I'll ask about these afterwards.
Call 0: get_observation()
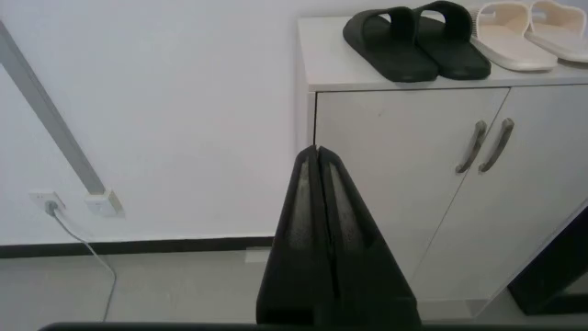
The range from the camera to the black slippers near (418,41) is 368 millimetres.
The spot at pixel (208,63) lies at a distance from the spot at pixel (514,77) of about 469 millimetres.
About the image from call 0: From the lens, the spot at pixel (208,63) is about 553 millimetres away.
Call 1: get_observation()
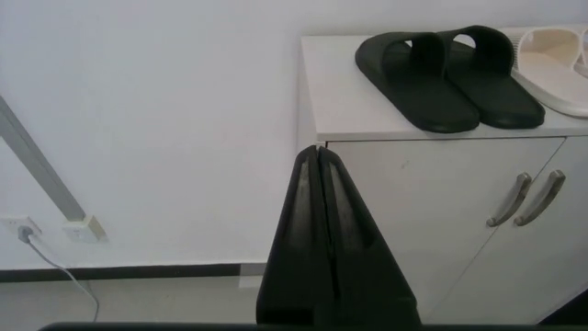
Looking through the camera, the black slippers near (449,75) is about 301 millimetres away.
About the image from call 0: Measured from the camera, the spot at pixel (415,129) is 364 millimetres away.
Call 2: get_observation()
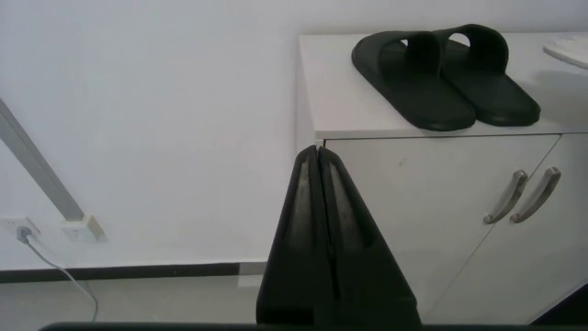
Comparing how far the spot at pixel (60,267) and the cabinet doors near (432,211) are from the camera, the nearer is the cabinet doors near (432,211).
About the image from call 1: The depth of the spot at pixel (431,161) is 278 millimetres.
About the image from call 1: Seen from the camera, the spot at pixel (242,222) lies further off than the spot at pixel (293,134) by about 156 millimetres.
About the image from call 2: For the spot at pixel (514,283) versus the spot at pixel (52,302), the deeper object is the spot at pixel (52,302).
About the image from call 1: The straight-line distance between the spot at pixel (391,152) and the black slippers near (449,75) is 111 millimetres.
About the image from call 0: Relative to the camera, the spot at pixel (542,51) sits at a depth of 358 millimetres.
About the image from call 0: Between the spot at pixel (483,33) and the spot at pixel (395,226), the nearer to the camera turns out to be the spot at pixel (483,33).
